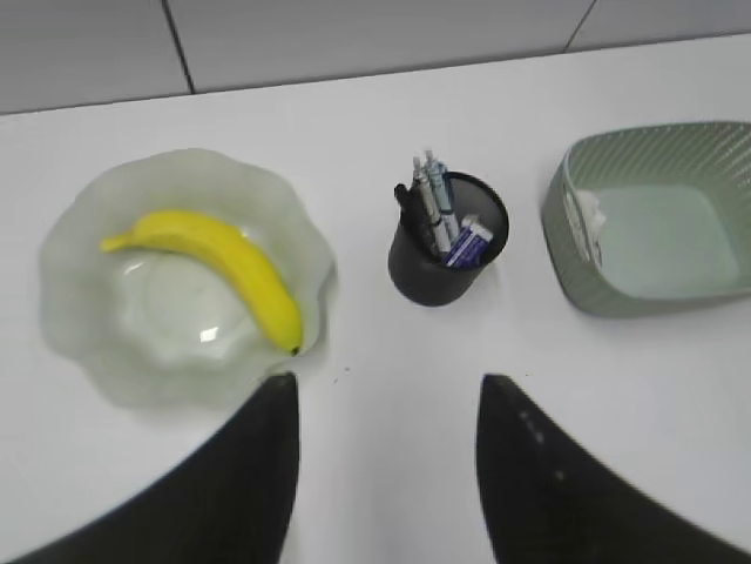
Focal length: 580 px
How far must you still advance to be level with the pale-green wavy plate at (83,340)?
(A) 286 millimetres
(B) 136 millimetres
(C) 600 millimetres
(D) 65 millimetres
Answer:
A
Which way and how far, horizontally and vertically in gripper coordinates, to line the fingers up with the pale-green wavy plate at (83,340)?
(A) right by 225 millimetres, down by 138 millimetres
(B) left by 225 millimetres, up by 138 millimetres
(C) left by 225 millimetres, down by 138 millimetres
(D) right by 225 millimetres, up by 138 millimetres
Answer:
C
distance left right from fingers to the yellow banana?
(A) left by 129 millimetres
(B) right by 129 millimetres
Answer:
A
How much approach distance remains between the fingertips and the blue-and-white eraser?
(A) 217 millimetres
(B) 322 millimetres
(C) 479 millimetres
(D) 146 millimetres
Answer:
B
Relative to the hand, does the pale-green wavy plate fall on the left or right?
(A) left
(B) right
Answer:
A
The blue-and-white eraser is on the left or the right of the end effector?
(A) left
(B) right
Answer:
B
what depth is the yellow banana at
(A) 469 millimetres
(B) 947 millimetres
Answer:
A
